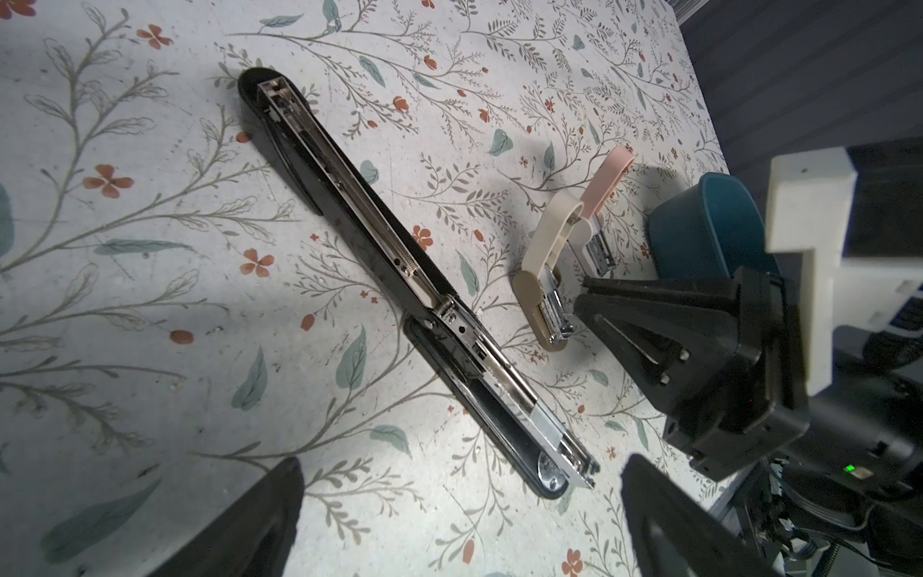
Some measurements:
On the horizontal interval spanning the centers of the pink stapler seen at (607, 184) and the long black stapler seen at (399, 279), which end, left or right, is the pink stapler seen at (607, 184) at?
right
Which side should I shove the blue tub seen at (709, 230) from, left or right, so it slides out of the frame across the more distant side edge?
right
To set a cup down as far from the pink stapler seen at (607, 184) as possible, which side of the image should it go on, right or left?
left
Suppose the long black stapler seen at (399, 279) was accidentally set down in the cream stapler seen at (549, 239)'s spot. To return it, should it go left or right in this view?
left
